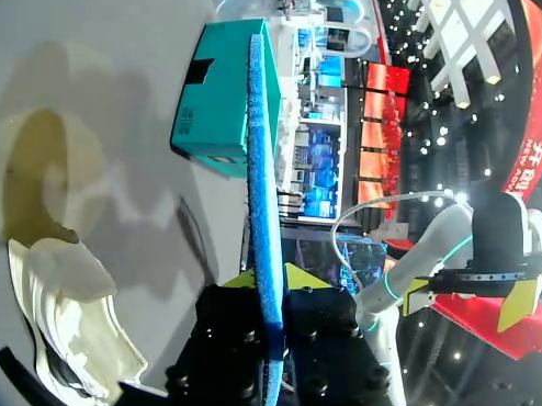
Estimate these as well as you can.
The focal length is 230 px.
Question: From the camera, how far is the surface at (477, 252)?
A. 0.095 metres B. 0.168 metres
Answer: B

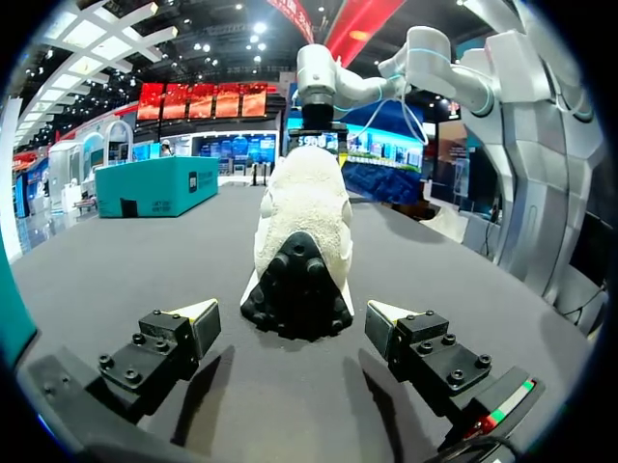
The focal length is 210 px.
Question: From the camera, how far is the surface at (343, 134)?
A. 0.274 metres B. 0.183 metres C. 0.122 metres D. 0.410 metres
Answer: D

